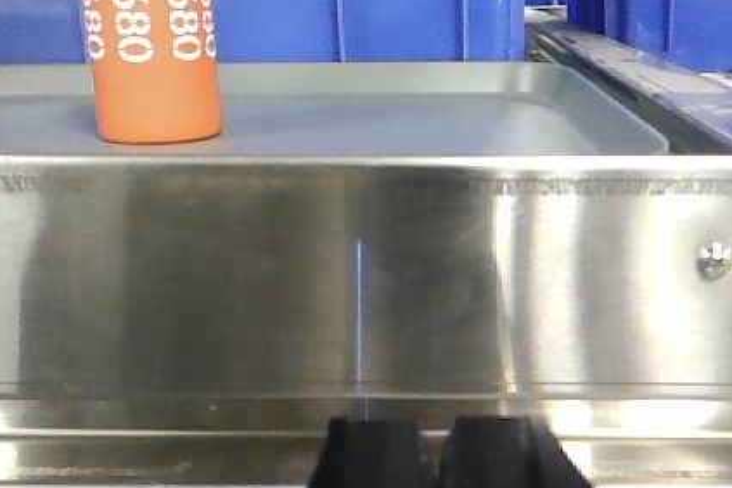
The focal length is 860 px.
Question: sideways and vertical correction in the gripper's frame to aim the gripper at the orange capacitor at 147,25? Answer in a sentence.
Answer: The sideways and vertical offset from the gripper's axis to the orange capacitor at 147,25 is 9.5 centimetres to the left and 3.4 centimetres up.

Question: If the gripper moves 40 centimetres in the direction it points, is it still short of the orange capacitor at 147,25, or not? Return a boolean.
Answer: false

